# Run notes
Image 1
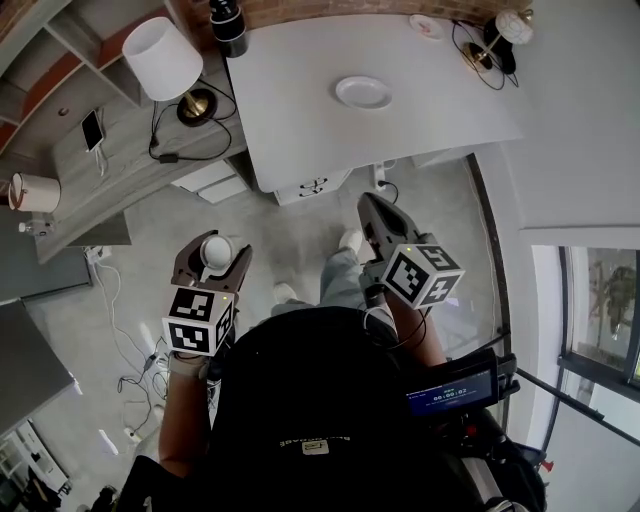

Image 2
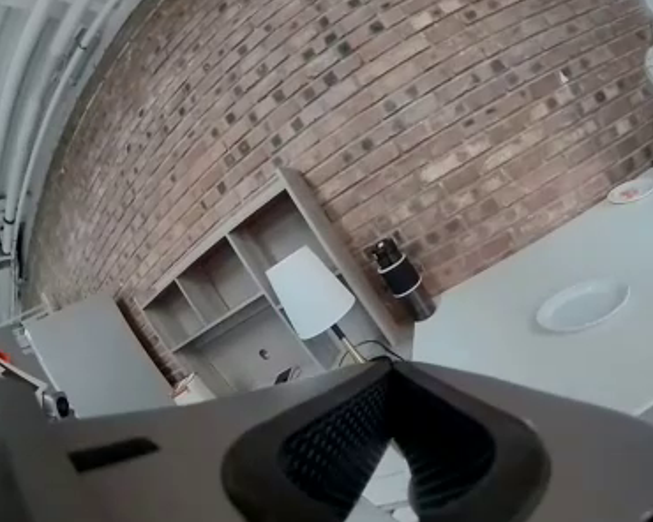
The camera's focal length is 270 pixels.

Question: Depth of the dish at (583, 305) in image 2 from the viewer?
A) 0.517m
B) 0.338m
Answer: B)

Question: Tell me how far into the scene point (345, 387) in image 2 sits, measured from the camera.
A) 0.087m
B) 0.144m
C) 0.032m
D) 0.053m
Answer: A)

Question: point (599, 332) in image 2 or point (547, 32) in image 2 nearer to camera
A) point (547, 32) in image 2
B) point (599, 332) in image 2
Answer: B)

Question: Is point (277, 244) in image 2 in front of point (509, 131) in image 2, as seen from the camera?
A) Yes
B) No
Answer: B)

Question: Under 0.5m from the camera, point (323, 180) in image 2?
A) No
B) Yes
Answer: A)

